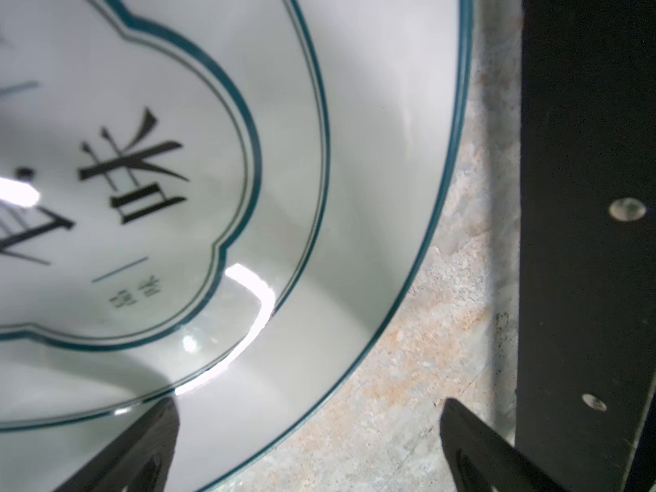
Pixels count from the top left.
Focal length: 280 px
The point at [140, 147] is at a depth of 7.7 centimetres.
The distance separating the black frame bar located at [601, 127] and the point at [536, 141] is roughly 1.9 centimetres.
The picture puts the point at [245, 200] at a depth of 9.6 centimetres.
